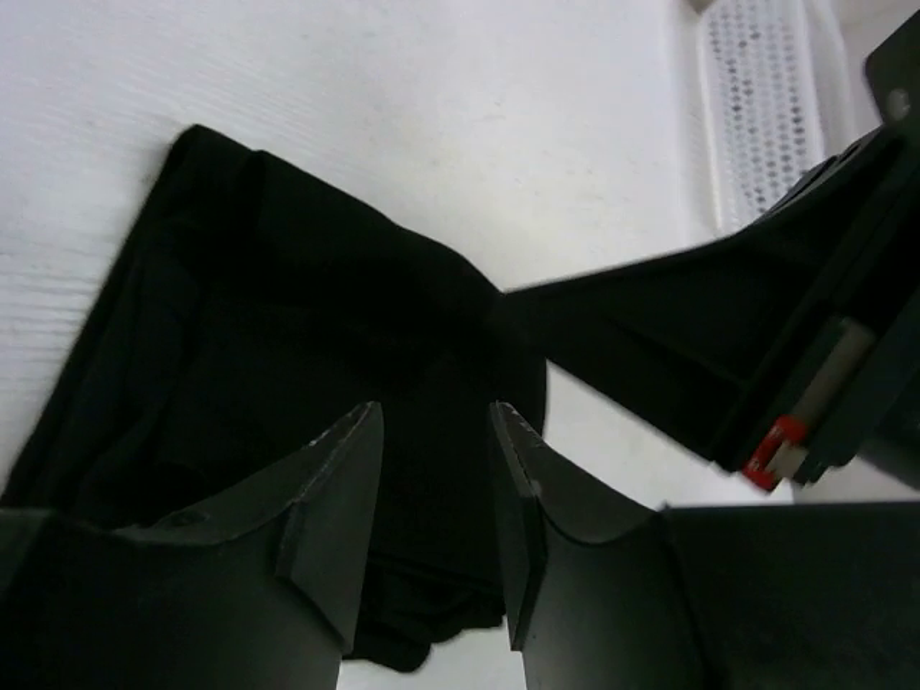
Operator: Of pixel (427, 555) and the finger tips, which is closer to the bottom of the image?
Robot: pixel (427, 555)
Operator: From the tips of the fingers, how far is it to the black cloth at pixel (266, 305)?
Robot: 0.088m
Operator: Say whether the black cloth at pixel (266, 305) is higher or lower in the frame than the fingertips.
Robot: higher
